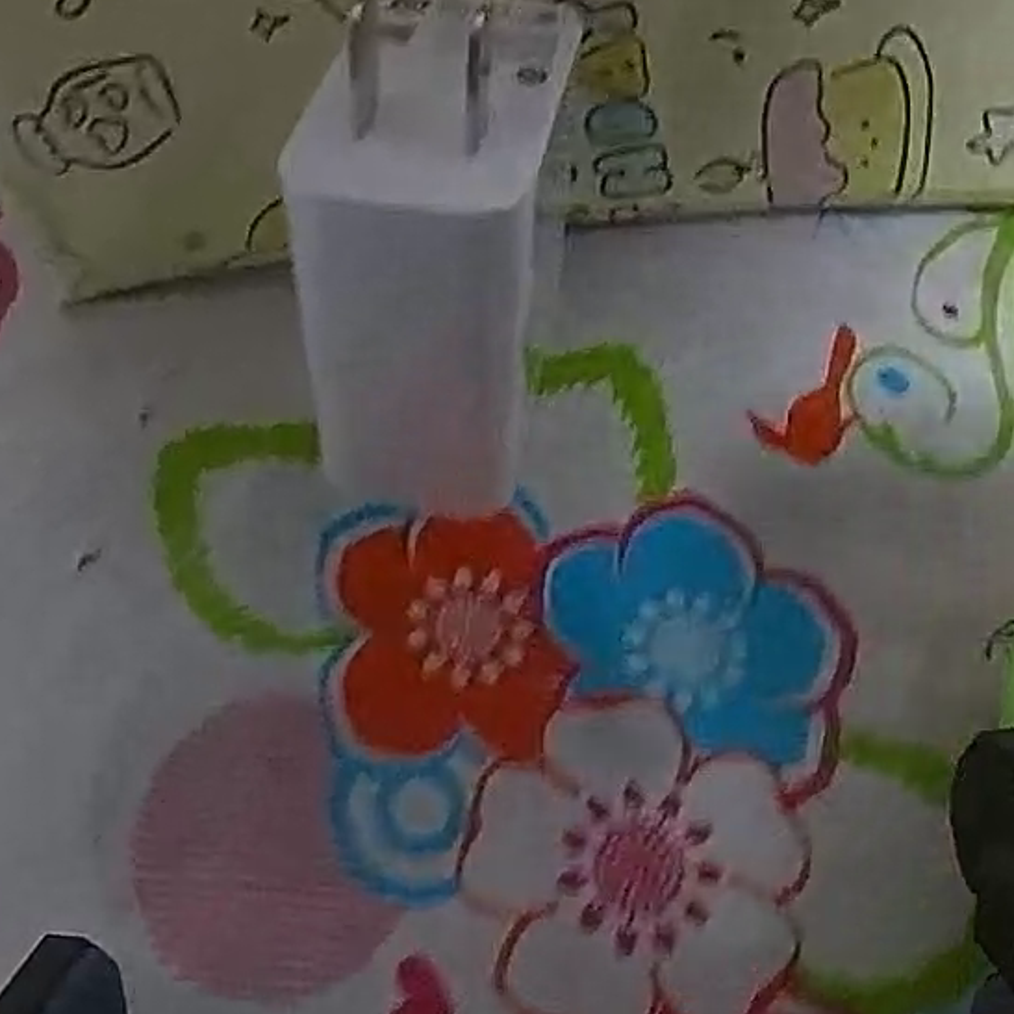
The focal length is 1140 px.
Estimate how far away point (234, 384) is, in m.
0.17
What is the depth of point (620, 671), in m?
0.14
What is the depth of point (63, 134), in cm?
13.7
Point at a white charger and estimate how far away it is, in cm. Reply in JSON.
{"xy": [412, 158], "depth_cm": 11.3}
